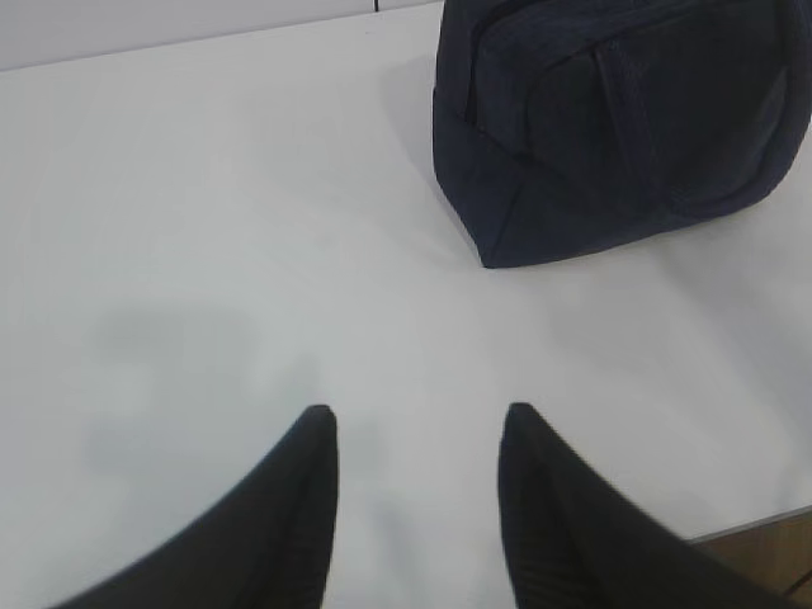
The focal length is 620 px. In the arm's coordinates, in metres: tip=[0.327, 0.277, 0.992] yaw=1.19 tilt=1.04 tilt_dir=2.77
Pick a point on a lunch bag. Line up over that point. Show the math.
Lunch bag: pixel (622, 121)
Where the gripper would land: below the image
Gap right in the image ~ 0.105 m
Gap up in the image ~ 0.214 m
Image right, in the arm's axes = (cos(yaw), sin(yaw)) = (cos(1.19), sin(1.19)) = (0.372, 0.928)
Image up, in the arm's axes = (-sin(yaw), cos(yaw)) = (-0.928, 0.372)
Move = gap right * image right + gap up * image up = 0.105 * (0.372, 0.928) + 0.214 * (-0.928, 0.372) = (-0.160, 0.177) m
New position = tip + move = (0.327, 0.277) + (-0.160, 0.177) = (0.167, 0.454) m
Length of the move = sqrt((-0.160)**2 + 0.177**2) = 0.239 m
Lined up already (within 0.02 m)? 0.239 >= 0.02, so no
